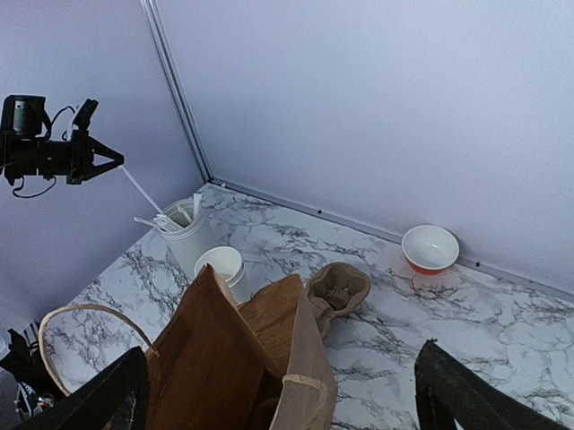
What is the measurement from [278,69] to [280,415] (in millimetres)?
611

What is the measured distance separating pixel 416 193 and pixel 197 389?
20.50 inches

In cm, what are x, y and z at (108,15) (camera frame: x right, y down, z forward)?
(-45.0, -51.7, 61.3)

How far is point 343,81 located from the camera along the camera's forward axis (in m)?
0.53

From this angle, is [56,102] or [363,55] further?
[56,102]

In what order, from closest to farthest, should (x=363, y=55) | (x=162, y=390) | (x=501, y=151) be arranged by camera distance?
(x=162, y=390), (x=501, y=151), (x=363, y=55)

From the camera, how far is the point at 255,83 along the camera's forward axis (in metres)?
0.67

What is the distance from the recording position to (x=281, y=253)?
695 mm

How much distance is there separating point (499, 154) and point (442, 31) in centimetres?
21.9

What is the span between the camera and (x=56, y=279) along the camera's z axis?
698mm

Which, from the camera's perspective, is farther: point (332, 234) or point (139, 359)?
point (332, 234)

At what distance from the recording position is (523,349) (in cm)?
38.8

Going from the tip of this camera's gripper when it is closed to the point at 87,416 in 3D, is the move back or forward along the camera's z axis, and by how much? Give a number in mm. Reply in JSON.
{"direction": "back", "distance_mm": 39}

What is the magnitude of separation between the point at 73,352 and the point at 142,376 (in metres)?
0.70

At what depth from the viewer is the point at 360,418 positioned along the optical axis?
390 millimetres

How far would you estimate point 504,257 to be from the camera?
0.52 metres

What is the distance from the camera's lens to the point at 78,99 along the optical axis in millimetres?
636

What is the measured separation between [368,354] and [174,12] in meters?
0.89

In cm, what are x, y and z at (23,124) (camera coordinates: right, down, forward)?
(-37.6, -12.8, 33.4)

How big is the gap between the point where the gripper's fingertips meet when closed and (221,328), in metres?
0.23

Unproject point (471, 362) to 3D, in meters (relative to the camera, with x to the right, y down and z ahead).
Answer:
(0.322, 0.252, 0.407)

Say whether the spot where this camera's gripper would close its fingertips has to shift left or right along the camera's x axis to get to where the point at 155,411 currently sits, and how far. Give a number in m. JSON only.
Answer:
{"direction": "left", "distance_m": 0.106}

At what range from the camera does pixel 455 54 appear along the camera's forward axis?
1.225 ft

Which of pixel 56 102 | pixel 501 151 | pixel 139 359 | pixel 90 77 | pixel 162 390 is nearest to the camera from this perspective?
pixel 139 359

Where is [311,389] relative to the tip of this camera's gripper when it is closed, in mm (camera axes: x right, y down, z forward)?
(23, 79, 109)

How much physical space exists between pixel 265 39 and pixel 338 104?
0.20 metres

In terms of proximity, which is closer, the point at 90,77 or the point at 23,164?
the point at 23,164
